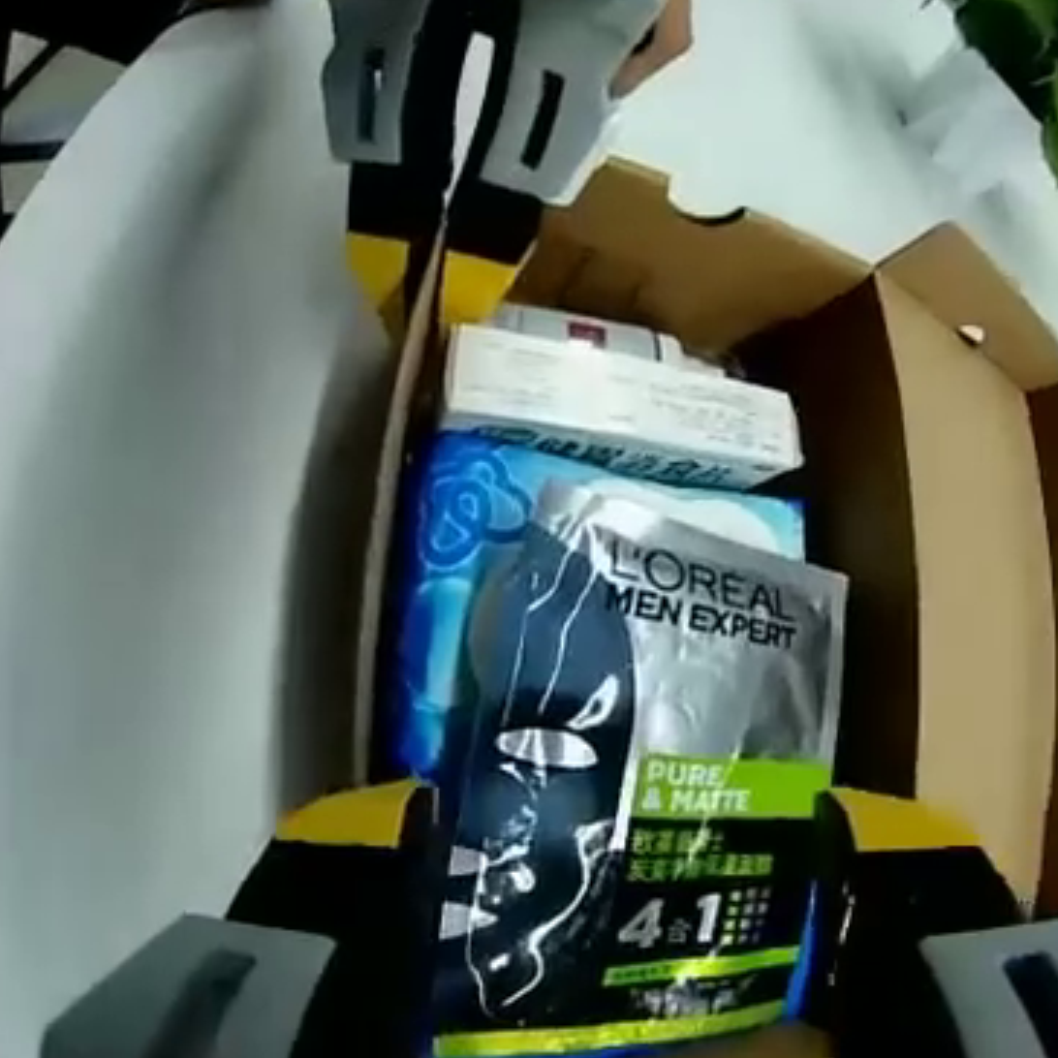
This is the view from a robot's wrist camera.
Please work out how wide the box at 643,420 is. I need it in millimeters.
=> Approx. 39 millimeters
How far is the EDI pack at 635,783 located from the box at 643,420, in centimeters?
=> Approx. 11 centimeters
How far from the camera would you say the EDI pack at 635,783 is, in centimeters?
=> Approx. 16 centimeters
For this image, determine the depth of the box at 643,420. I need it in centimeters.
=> Approx. 20 centimeters
